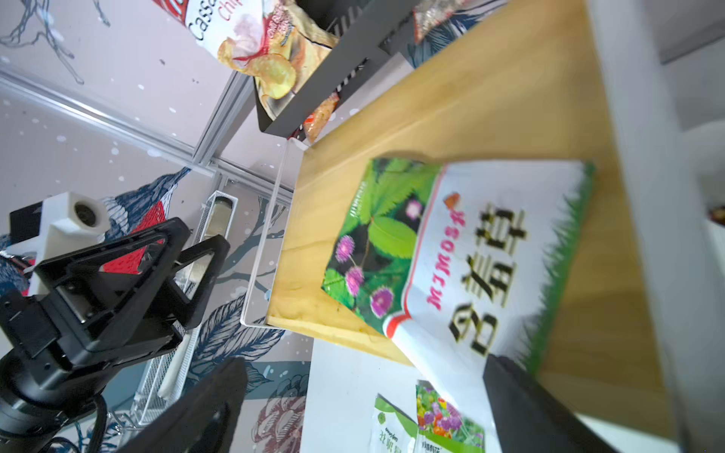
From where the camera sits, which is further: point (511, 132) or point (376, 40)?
point (376, 40)

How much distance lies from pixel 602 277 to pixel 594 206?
0.080 feet

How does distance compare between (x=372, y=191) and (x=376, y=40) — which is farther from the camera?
(x=376, y=40)

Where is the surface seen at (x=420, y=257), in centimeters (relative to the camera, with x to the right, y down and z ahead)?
(3.0, 1.7, 13.5)

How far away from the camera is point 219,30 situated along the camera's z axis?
30.4 centimetres

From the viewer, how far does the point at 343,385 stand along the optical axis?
61.6cm

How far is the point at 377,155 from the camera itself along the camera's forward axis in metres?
0.206

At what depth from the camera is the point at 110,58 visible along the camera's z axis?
18.21 inches

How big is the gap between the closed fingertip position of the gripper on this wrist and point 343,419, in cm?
61.2

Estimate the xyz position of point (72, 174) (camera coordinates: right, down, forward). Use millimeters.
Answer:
(-613, -96, 533)

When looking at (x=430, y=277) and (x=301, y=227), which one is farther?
(x=301, y=227)

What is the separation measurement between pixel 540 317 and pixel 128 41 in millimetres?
669

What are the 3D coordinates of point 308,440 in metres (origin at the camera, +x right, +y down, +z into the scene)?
(-0.141, 0.516, 0.648)

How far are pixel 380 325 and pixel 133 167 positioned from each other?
0.746 meters

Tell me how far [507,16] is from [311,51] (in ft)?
0.670

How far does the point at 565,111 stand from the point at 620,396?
10.2cm

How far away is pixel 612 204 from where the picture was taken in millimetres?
91

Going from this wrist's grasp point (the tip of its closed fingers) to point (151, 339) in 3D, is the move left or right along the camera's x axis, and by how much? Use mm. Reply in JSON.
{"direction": "left", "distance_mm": 158}

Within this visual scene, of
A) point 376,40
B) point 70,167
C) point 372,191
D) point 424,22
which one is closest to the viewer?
point 372,191

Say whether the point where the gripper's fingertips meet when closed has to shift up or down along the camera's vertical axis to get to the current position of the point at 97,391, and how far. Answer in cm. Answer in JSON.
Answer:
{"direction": "down", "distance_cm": 6.1}

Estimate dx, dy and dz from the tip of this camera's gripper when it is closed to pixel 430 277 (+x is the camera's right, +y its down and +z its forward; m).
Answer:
(0.033, -0.025, 0.033)

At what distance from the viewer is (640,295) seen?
80 millimetres

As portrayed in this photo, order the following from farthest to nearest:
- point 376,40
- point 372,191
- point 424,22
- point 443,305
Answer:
point 376,40, point 424,22, point 372,191, point 443,305

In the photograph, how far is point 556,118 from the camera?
0.113 metres

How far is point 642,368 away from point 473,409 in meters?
0.054

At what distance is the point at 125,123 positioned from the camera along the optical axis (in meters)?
0.582

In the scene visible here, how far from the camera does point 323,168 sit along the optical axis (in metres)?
0.272
